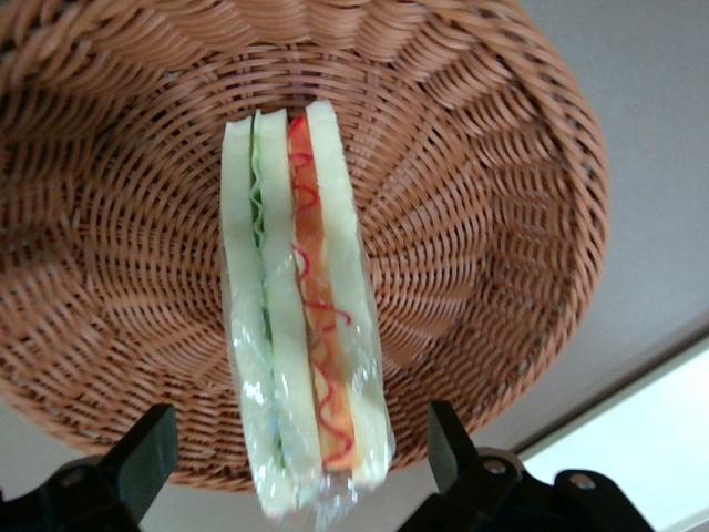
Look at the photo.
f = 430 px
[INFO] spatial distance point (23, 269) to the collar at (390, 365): no collar in this image
[INFO] point (660, 288) depth (from camera): 0.312 m
[INFO] sensor-to-point (594, 53) distance: 0.207 m
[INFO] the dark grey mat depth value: not in frame
